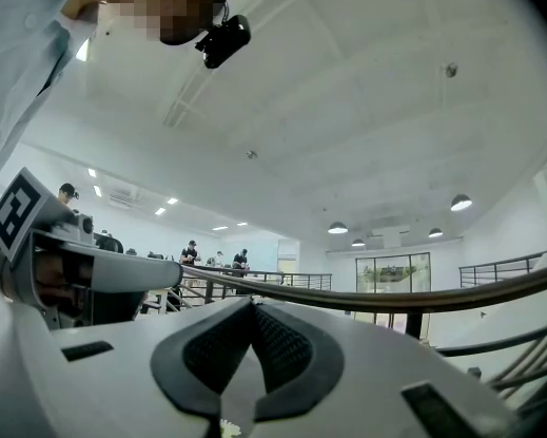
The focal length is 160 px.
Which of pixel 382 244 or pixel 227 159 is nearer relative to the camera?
pixel 227 159

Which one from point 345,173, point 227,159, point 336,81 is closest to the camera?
point 336,81

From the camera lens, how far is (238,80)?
6.204 feet

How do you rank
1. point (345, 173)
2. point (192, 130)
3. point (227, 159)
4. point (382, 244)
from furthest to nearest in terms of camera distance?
point (382, 244), point (345, 173), point (227, 159), point (192, 130)

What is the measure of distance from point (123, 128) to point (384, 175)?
5.92m

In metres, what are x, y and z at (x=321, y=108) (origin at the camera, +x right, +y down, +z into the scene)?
(0.880, -1.886, 2.385)

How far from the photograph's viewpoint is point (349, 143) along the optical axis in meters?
3.08

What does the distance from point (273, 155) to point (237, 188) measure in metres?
1.15

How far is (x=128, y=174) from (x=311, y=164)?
12.782 feet

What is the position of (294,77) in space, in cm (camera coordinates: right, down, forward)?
(37.6, -207.5, 188.8)

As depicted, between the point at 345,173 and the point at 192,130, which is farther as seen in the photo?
the point at 345,173

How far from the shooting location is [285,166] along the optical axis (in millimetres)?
3928

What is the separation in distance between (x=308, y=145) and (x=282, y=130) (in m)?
0.68

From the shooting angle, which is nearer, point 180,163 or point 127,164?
point 127,164

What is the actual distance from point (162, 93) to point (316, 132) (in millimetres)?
2859

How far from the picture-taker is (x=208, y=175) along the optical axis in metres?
3.05

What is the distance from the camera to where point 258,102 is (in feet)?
7.57

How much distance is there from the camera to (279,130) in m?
2.89

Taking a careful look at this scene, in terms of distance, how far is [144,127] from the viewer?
2056mm

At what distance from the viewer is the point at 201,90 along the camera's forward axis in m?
1.86

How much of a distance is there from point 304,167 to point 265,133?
142.0 cm

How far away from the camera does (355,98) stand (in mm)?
2131

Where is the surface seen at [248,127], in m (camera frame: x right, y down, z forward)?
(-0.455, -1.787, 2.789)
